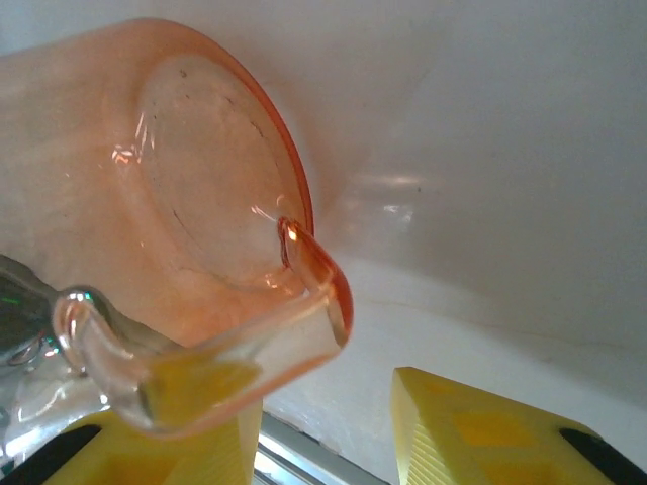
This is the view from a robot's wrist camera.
| the pink dripper at <201, 162> or the surface at <534, 153> farther away | pink dripper at <201, 162> |
| range to the surface at <72, 32> (inches) | 6 |
| the surface at <271, 38> depth value (inches) | 4 |
| closer: the surface at <561, 414> or the surface at <215, 426> | surface at <215, 426> |
| the surface at <447, 79> range from camera (inches) | 3 |
| distance camera to the surface at <449, 322> (inches) | 4 |
| spatial distance the pink dripper at <201, 162> to the surface at <72, 32> (inches) | 3 |
